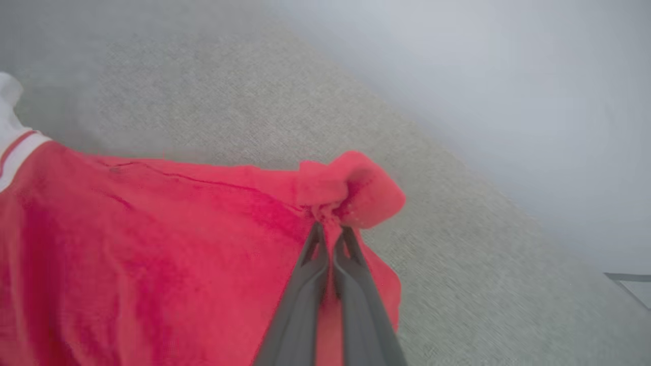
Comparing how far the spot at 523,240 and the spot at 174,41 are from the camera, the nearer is the spot at 523,240.
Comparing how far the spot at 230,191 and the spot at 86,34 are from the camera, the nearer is the spot at 230,191.
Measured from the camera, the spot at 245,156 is 22.7cm away.
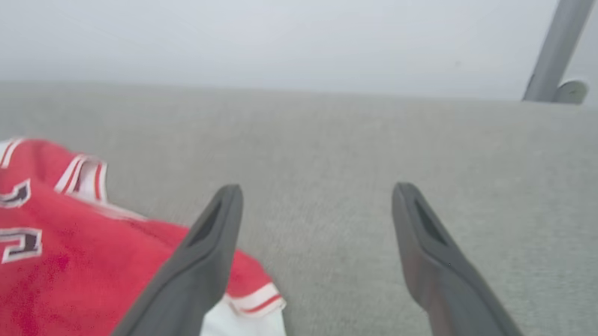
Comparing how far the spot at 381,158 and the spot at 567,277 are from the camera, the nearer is the spot at 567,277.
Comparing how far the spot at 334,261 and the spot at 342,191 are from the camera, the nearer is the spot at 334,261.
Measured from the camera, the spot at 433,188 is 28.6cm away.
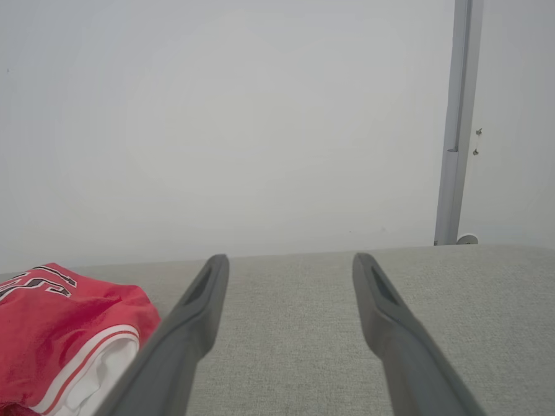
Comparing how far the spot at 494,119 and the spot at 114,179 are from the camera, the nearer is the spot at 494,119.
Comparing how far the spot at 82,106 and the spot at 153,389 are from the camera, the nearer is the spot at 153,389.
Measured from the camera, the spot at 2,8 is 51.9cm away.
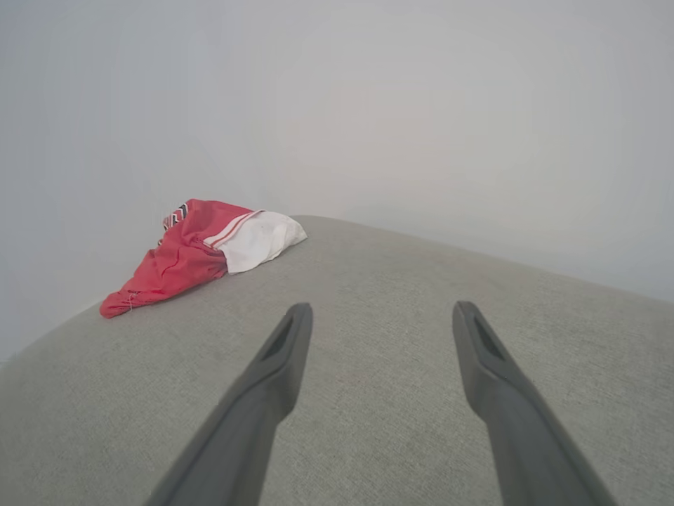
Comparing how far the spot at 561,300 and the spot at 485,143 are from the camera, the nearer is the spot at 561,300.
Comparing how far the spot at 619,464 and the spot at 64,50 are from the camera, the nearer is the spot at 619,464.
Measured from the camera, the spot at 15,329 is 81.5cm away.
